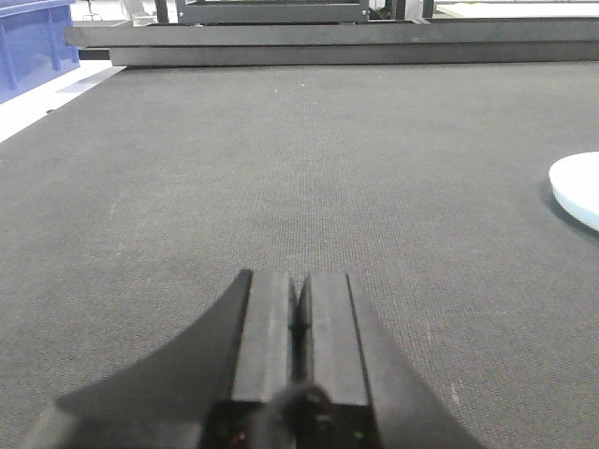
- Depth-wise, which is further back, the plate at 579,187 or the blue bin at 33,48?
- the blue bin
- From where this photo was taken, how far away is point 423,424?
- ~0.067 m
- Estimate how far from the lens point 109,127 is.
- ~0.646 m
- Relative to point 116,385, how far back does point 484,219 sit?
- ~0.331 m
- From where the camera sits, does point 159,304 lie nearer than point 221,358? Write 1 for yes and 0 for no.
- 0
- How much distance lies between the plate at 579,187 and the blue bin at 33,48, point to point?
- ~0.912 m
